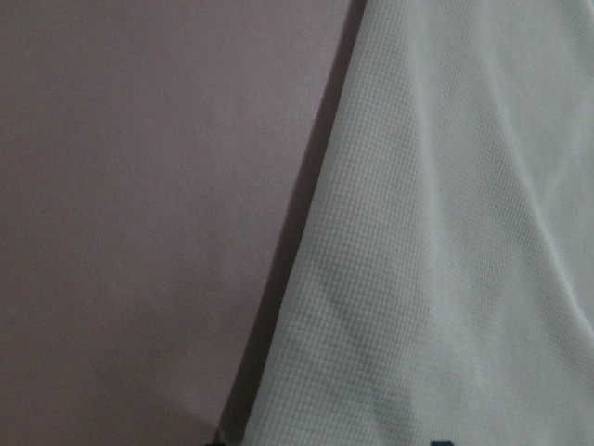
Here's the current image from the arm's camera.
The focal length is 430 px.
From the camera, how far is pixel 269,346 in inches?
roughly 6.1 inches
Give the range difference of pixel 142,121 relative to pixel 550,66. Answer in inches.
roughly -4.6 inches
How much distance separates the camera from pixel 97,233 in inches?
roughly 5.1 inches
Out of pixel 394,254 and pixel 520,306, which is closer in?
pixel 394,254
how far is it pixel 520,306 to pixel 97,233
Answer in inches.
roughly 7.8 inches
